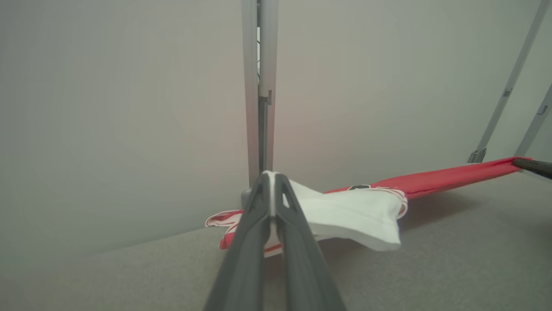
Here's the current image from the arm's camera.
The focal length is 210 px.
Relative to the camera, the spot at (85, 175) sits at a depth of 43.6 cm.
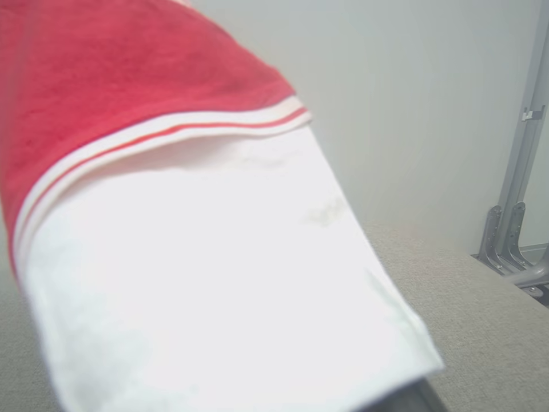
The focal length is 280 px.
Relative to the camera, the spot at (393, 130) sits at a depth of 74.4 cm.
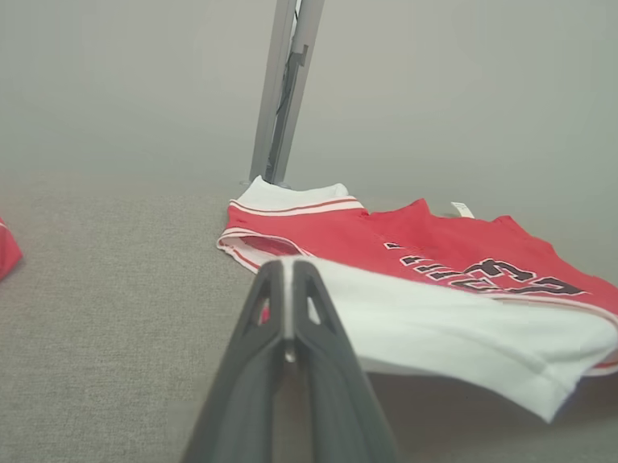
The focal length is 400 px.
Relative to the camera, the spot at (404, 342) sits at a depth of 13.7 cm.
